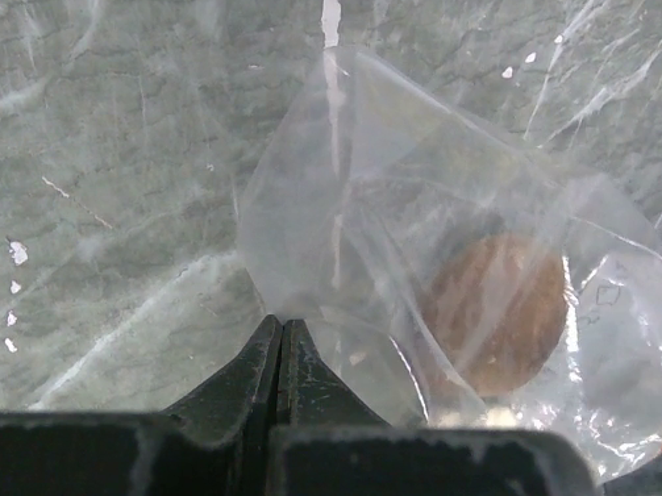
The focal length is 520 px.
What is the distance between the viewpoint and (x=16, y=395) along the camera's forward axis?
158 millimetres

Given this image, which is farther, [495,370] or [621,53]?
[495,370]

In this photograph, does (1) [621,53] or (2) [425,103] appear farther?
(1) [621,53]

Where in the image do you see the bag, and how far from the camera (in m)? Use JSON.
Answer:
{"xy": [387, 209], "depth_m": 0.194}

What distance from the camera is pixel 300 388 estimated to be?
91 millimetres

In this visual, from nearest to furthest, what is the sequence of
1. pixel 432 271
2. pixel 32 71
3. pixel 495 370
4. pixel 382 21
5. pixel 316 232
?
1. pixel 32 71
2. pixel 382 21
3. pixel 316 232
4. pixel 432 271
5. pixel 495 370

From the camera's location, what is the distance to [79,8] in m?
0.13

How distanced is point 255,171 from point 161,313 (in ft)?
0.19

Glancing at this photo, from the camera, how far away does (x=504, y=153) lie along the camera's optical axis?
0.20 metres

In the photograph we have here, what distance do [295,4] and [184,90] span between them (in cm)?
4.1

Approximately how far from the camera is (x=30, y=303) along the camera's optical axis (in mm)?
150

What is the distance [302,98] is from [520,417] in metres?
0.19

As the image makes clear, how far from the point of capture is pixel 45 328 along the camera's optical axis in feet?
0.51

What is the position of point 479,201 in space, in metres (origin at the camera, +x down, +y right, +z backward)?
(-0.018, 0.059, -0.207)

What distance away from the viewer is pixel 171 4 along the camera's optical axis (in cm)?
13.8

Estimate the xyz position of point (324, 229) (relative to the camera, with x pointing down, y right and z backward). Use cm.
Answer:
(-0.7, -0.3, -18.8)

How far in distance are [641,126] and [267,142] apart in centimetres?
16.9

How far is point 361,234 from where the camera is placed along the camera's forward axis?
19.4 cm
